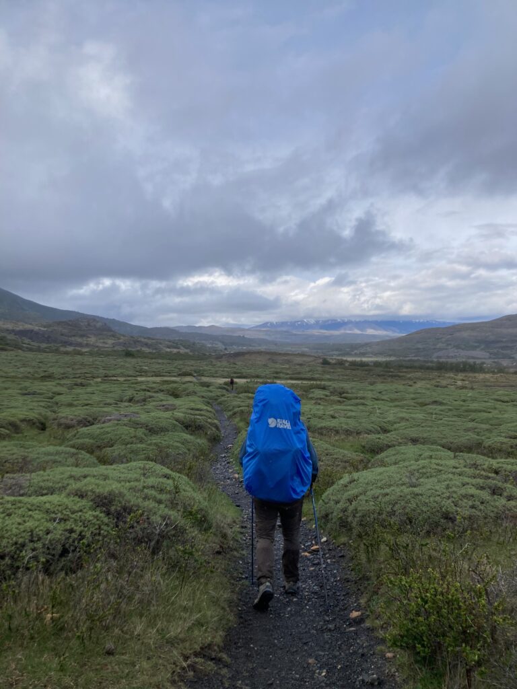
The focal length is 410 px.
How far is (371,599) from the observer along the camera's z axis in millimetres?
6215

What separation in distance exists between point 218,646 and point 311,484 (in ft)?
8.27

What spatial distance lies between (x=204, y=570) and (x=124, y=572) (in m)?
1.54

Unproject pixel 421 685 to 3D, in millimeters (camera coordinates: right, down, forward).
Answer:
(1615, 3373, 4078)

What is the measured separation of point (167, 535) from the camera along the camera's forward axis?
6.76 meters

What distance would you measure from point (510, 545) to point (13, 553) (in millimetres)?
7722

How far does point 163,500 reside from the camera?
26.5ft

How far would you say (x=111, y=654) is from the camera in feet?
13.7

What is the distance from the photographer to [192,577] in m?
6.17

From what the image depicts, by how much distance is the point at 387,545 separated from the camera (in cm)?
692

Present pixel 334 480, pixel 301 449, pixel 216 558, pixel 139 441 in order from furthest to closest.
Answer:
pixel 139 441
pixel 334 480
pixel 216 558
pixel 301 449

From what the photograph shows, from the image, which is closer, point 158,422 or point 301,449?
point 301,449

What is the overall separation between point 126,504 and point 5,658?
138 inches

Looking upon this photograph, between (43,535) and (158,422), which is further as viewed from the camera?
(158,422)

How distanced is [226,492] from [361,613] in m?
8.27

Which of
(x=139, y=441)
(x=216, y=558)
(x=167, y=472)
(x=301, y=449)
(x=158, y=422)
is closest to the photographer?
(x=301, y=449)

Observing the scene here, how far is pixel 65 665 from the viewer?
3.80 metres

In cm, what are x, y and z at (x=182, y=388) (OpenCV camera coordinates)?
(-872, 503, 4703)

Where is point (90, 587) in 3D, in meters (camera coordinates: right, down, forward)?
(-1.90, 2.76, 4.67)

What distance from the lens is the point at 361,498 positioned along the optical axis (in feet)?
30.5

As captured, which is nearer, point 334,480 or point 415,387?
point 334,480

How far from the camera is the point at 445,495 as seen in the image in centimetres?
878

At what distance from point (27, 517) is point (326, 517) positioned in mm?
6639
